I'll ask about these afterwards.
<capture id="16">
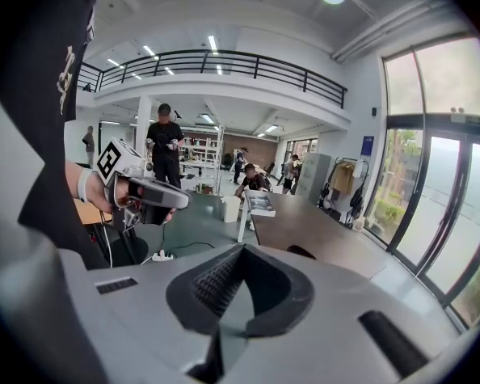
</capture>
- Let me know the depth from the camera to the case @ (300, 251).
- 1.8ft
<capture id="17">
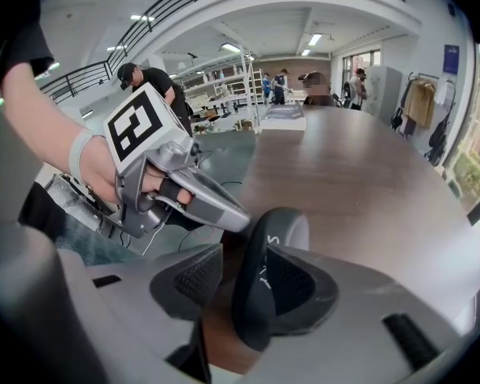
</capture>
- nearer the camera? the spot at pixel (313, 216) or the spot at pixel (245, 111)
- The spot at pixel (313, 216)
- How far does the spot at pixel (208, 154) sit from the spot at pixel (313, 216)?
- 7.1ft
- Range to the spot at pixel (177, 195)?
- 0.4ft
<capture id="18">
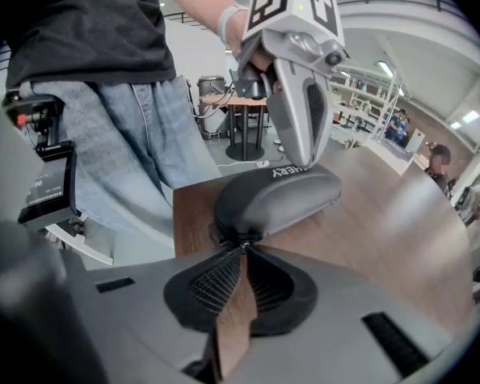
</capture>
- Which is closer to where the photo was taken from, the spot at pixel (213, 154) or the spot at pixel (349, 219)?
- The spot at pixel (349, 219)
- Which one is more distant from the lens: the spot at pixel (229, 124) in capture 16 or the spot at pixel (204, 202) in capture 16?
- The spot at pixel (229, 124) in capture 16
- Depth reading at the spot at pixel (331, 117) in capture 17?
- 1.7ft
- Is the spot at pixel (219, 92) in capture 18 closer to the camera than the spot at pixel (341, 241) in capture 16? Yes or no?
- No
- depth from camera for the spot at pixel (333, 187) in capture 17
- 0.7ft
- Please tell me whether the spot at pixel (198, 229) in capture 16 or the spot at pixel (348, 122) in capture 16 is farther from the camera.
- The spot at pixel (348, 122) in capture 16
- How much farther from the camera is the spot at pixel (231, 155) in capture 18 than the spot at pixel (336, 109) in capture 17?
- 3.2ft
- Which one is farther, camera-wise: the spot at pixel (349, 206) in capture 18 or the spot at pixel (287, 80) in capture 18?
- The spot at pixel (349, 206) in capture 18
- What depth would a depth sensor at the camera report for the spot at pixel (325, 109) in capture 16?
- 7.4ft
